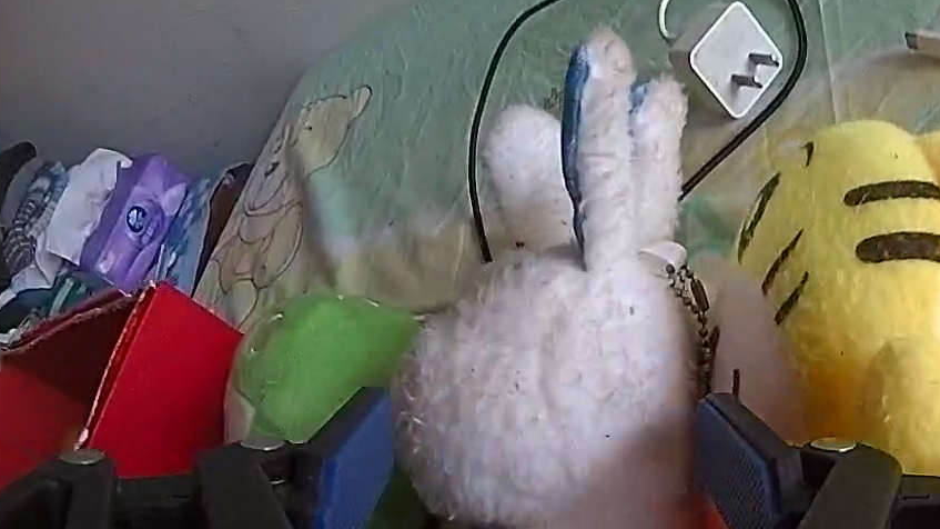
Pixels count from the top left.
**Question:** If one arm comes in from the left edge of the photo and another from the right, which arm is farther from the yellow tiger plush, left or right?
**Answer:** left

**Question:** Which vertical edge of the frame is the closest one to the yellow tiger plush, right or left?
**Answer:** right

